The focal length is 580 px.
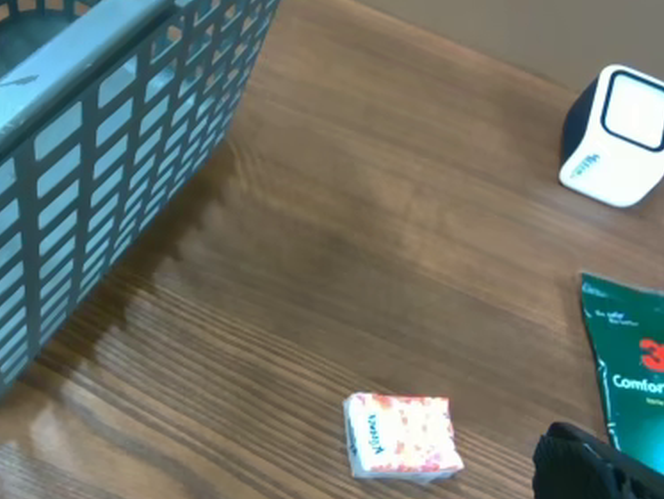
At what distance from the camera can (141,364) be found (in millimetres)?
395

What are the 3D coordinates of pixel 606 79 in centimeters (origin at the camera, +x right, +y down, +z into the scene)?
(28.2, -17.7, 65.1)

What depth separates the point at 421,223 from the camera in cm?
56.2

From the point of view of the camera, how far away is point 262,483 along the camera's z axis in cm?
38.1

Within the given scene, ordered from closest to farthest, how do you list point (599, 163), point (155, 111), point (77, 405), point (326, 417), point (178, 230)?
point (155, 111), point (77, 405), point (326, 417), point (178, 230), point (599, 163)

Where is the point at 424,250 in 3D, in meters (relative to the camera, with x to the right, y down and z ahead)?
(0.082, 0.001, 0.546)

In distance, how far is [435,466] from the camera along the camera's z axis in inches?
15.60

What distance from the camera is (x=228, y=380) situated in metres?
0.412

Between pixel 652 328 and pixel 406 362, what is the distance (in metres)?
0.251

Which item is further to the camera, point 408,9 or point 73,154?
point 408,9

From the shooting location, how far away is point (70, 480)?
0.340m

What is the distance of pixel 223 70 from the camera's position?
0.336m

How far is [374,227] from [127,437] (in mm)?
285

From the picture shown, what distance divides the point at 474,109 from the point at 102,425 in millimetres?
528

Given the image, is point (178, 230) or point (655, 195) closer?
point (178, 230)

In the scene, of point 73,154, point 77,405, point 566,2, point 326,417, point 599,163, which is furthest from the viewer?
point 566,2

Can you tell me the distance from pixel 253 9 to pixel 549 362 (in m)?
0.381

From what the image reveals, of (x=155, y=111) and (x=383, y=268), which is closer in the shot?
(x=155, y=111)

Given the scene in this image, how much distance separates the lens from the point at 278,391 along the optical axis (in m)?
0.420

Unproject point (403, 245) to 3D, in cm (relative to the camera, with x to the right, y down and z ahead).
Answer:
(6.2, -0.4, 54.0)

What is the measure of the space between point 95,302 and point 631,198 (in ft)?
1.794

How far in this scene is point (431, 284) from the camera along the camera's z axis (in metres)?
0.525

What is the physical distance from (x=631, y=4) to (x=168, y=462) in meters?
0.675
